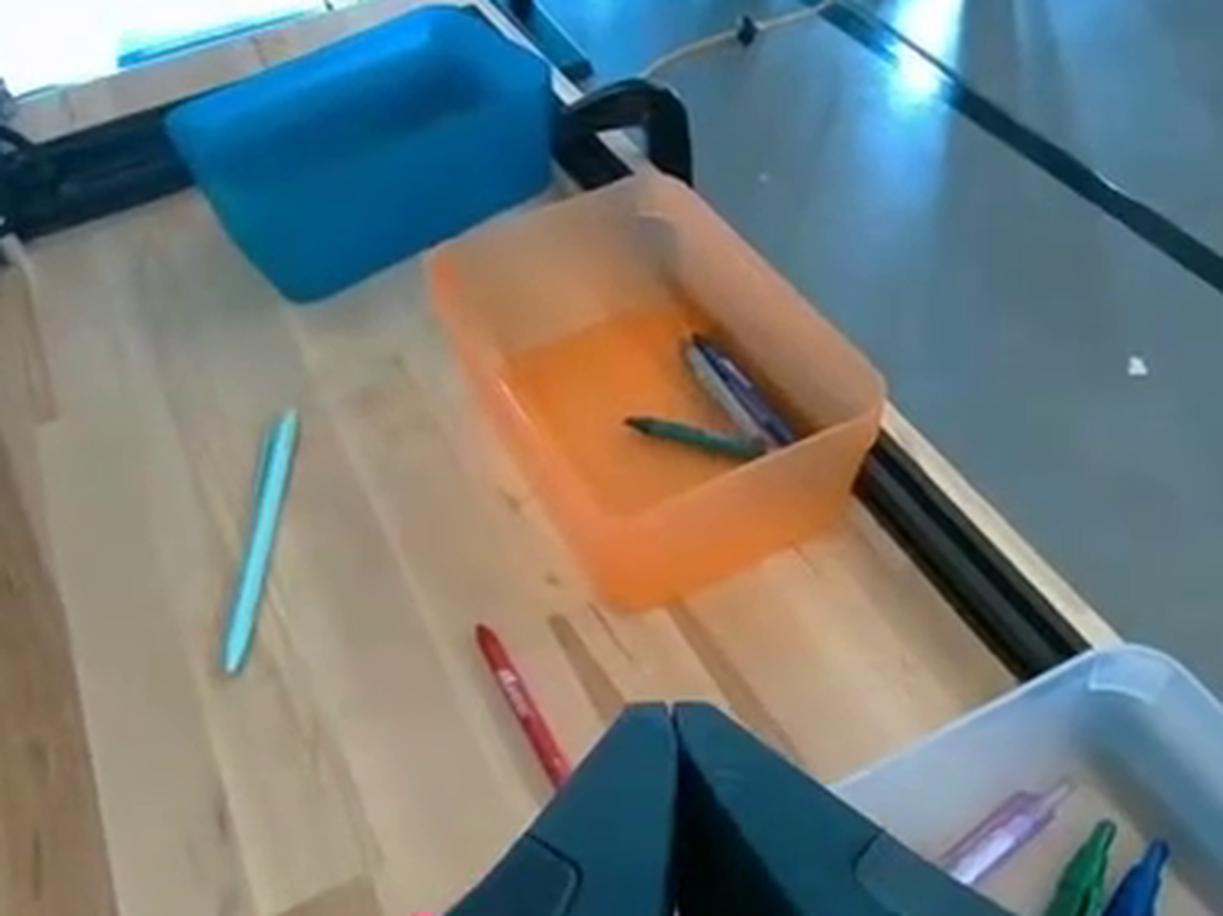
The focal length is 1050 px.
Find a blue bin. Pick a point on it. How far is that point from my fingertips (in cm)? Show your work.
Where the fingertips would meet: at (684, 744), depth ≈ 10.9 cm
Blue bin: at (443, 130), depth ≈ 53.8 cm
Forward = object depth - fingertip depth = 53.8 - 10.9 = 42.9 cm
Right of the fingertips ≈ -8.2 cm
Down from the fingertips ≈ -24.3 cm
Straight-line distance = √(forward² + right² + down²) = √(42.9² + (-8.2)² + (-24.3)²) = 50.0 cm
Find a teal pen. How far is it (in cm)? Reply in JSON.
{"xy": [279, 453], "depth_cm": 48.1}
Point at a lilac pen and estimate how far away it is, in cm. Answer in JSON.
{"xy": [1018, 820], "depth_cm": 34.2}
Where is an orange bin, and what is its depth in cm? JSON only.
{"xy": [579, 288], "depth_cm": 50.8}
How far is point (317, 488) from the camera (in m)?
0.472
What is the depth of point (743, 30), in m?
2.520
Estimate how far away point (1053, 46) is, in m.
2.355
